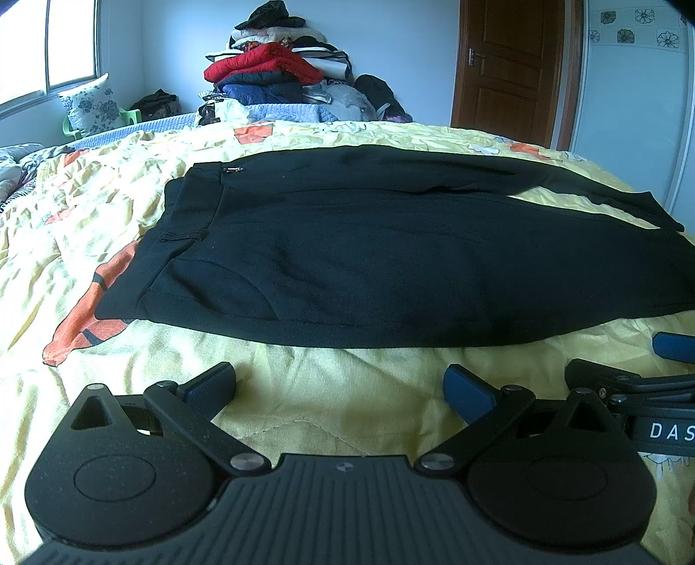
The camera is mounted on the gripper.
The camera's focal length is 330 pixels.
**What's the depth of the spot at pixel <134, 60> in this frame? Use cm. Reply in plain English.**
The spot at pixel <134, 60> is at a depth of 182.1 cm.

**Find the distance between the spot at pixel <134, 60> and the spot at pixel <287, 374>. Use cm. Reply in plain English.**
Measured point to point, the spot at pixel <134, 60> and the spot at pixel <287, 374> are 320.7 cm apart.

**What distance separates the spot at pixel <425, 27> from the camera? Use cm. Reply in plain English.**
The distance between the lens and the spot at pixel <425, 27> is 177.7 cm.

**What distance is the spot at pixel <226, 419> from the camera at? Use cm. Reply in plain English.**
The camera is separated from the spot at pixel <226, 419> by 13.0 cm.

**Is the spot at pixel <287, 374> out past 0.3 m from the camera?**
No

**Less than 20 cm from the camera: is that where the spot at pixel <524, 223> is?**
No

